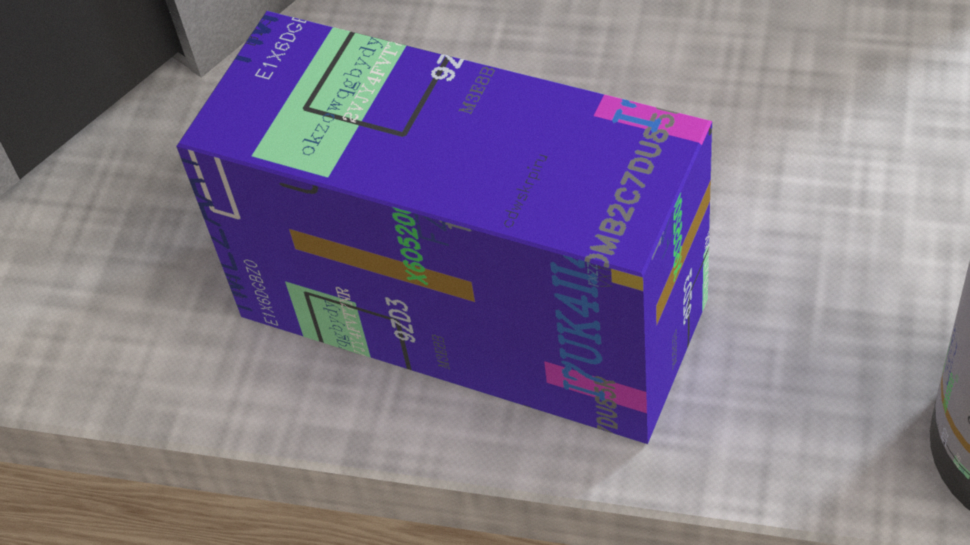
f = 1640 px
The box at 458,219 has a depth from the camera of 18 inches.
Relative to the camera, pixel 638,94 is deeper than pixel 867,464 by 4 inches.
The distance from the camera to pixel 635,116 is 18 inches.
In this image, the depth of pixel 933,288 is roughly 21 inches.
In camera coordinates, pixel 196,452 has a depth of 21 inches.
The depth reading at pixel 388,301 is 20 inches.
